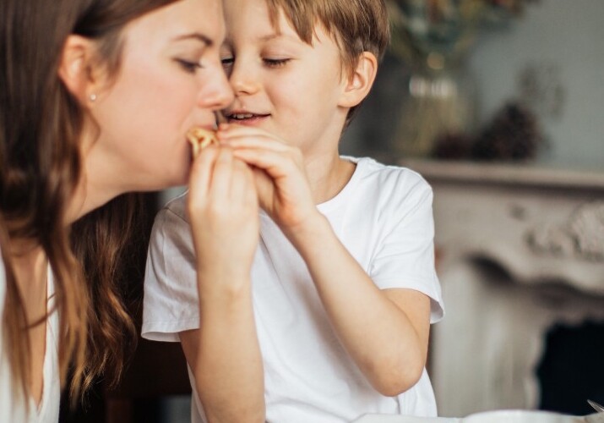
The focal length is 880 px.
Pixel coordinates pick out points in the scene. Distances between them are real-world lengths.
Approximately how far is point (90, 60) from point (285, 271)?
482 millimetres

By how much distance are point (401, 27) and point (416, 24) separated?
7 cm

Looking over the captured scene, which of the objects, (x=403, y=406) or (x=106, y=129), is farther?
(x=403, y=406)

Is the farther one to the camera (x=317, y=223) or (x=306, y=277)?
(x=306, y=277)

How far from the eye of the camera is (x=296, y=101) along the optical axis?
1.29 m

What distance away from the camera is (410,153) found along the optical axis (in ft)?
9.75

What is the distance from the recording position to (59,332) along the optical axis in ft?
3.89

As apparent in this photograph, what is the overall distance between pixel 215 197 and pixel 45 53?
254 mm

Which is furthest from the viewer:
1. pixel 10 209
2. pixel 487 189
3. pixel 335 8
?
pixel 487 189

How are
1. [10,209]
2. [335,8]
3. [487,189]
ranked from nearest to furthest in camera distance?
[10,209]
[335,8]
[487,189]

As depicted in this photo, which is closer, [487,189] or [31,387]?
[31,387]

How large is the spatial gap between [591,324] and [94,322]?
2.17 m

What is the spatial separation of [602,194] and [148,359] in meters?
1.60

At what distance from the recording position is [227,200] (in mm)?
1063

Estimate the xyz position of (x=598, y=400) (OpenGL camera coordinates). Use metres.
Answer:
(1.01, -0.64, -3.01)

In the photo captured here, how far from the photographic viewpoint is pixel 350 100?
1413 millimetres

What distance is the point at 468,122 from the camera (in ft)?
9.78

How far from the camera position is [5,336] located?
1.05 metres

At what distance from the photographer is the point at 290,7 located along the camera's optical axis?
1.26 meters

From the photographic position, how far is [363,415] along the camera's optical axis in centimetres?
104

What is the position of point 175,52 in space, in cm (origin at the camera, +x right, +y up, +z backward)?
(-15, 19, -106)

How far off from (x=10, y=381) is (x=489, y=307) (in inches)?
89.7

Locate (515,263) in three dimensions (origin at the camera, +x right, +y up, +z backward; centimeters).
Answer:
(68, -16, -278)
